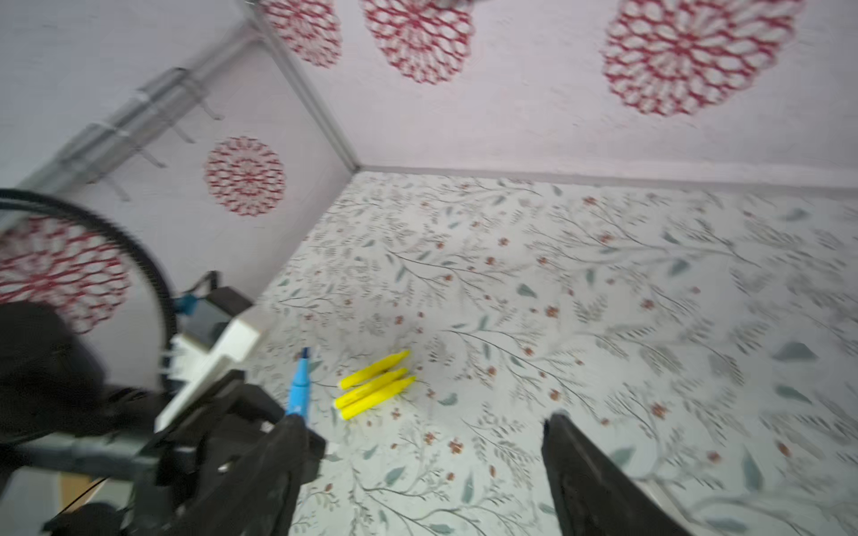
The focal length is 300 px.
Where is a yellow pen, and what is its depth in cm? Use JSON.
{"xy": [389, 391], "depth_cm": 42.7}
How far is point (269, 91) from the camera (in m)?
0.712
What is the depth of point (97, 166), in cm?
50.6
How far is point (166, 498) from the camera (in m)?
0.179
